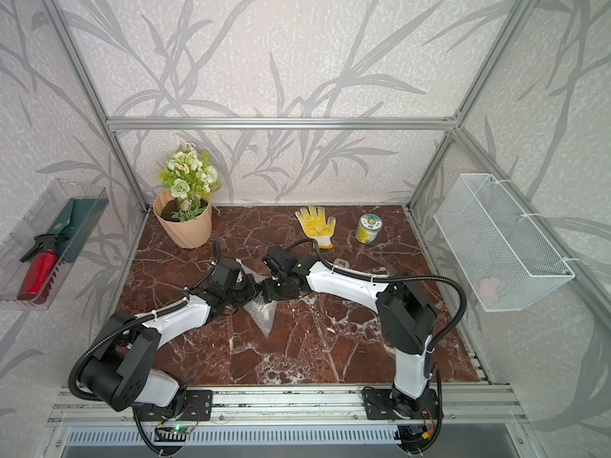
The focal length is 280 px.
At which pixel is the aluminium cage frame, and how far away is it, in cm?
(115, 125), 94.9 cm
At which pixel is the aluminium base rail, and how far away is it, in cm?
(65, 405), 76.4 cm
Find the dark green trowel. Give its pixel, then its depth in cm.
(73, 222), 74.6 cm
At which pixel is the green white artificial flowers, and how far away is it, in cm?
(187, 172), 91.7 cm
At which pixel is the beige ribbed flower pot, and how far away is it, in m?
(193, 234), 0.983 m
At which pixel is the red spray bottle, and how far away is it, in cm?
(34, 286), 57.3 cm
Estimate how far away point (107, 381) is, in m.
0.429
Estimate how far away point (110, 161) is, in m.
1.021
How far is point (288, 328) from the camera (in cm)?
88.9
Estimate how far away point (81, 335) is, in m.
0.863
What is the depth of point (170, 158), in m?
0.948
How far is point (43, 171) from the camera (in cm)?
72.0
